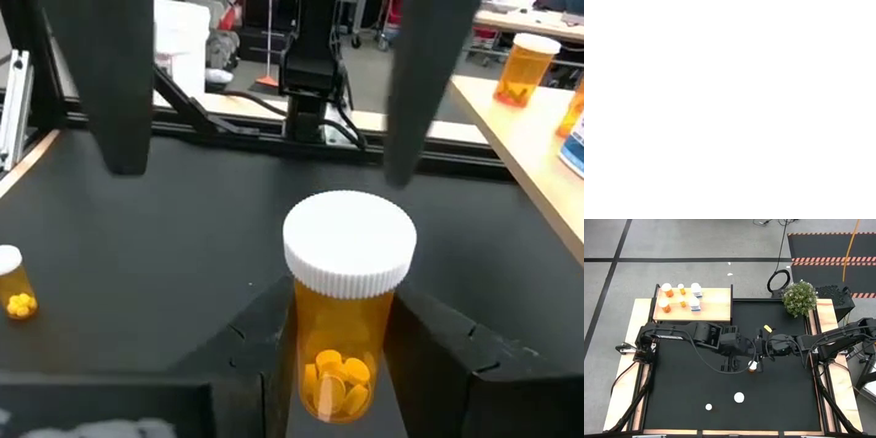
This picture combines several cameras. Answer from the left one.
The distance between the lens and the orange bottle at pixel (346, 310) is 8.2 cm.
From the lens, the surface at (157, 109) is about 60.0 cm away.
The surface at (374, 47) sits 395.9 cm from the camera.
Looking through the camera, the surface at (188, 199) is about 47.1 cm away.
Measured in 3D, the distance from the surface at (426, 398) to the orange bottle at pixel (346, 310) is 2.2 cm.
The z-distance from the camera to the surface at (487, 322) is 38.5 cm.
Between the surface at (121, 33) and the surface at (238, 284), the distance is 32.1 cm.
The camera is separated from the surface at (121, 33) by 7.9 cm.
